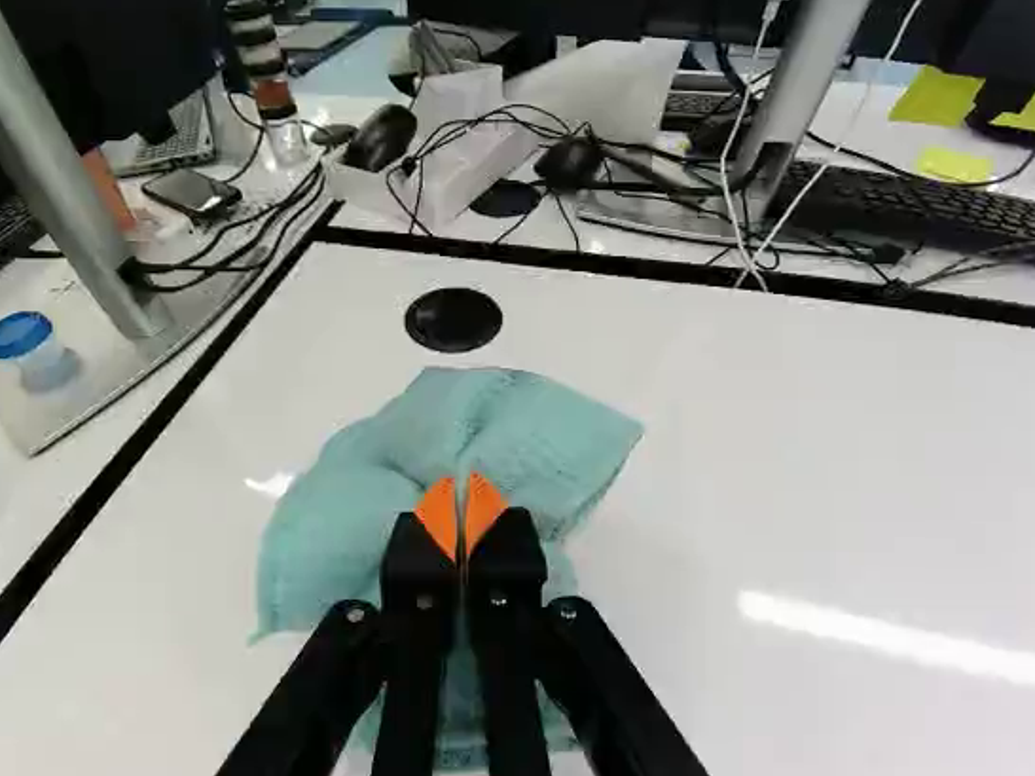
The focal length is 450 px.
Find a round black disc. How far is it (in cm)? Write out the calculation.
Pixel: (453, 317)
Opposite edges: (404, 320), (503, 320)
Apparent size = 503 - 404 = 99 px
Real size ~ 8.8 cm
Distance from the camera = focal length * real size / apparent size = 450 * 8.8 / 99 = 40.0 cm
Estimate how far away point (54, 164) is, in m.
0.317
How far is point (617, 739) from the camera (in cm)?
9.4
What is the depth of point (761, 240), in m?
0.431
